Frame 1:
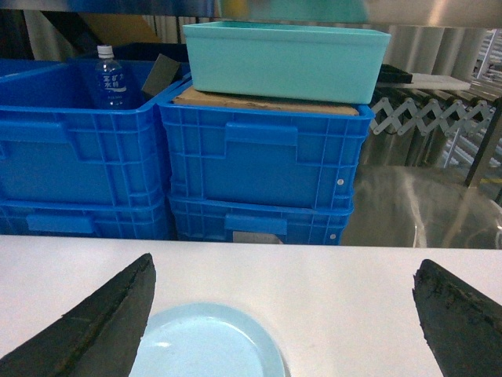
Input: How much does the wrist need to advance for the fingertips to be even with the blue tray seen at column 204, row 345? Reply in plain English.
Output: Along the gripper's pointing direction, the blue tray seen at column 204, row 345 lies ahead of the fingertips by 141 mm.
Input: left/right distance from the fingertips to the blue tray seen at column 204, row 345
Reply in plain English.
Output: The lateral offset of the blue tray seen at column 204, row 345 from the gripper fingertips is 68 mm left.
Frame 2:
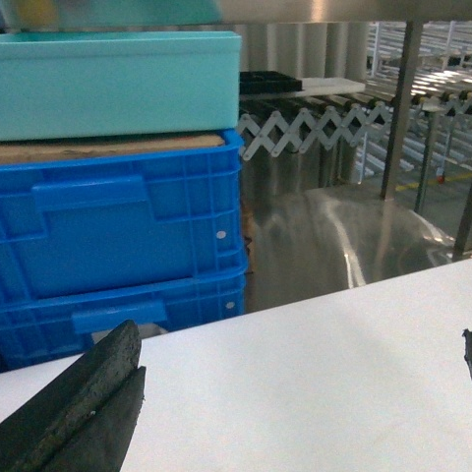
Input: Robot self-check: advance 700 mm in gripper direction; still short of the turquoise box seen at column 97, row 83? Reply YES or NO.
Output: NO.
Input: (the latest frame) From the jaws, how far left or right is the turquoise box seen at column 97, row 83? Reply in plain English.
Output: The TCP must translate sideways to align with the turquoise box seen at column 97, row 83, by 184 mm left.
